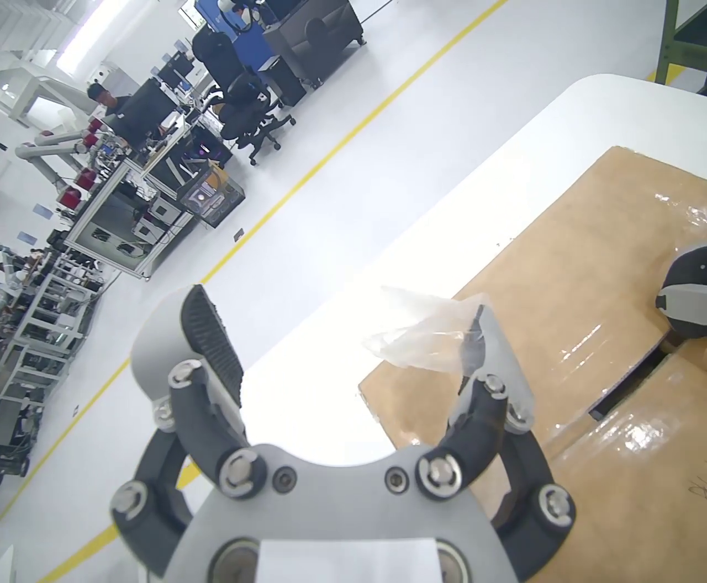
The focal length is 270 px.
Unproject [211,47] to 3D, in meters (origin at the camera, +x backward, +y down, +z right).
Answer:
(-2.418, -2.427, -1.301)

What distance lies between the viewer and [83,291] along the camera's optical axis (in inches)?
158.54

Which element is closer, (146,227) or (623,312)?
(623,312)

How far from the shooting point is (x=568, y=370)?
16.3cm

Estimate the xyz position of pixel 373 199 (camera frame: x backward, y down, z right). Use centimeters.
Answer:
(-158.5, -57.6, 17.4)

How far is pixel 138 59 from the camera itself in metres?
4.255

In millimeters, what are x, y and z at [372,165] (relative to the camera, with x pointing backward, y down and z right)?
(-1742, -857, 184)

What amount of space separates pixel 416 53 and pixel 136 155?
271.0 centimetres

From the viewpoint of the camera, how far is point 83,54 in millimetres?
4167

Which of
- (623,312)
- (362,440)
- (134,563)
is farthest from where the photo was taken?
(134,563)

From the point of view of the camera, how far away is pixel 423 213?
52.25 inches

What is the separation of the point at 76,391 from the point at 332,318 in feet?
13.389

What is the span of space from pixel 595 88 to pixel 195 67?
5.534m

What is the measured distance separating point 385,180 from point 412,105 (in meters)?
0.712

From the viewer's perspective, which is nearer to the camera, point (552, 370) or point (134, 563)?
point (552, 370)

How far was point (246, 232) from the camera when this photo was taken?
2266 millimetres

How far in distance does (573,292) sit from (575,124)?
42.1 cm

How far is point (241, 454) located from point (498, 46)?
8.351 ft

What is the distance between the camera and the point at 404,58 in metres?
2.208

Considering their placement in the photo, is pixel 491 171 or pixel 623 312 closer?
pixel 623 312

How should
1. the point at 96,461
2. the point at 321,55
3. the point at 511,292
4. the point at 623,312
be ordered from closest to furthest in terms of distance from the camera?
the point at 623,312 < the point at 511,292 < the point at 96,461 < the point at 321,55

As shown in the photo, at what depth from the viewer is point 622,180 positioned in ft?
0.634

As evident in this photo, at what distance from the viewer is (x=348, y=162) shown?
1.907 meters
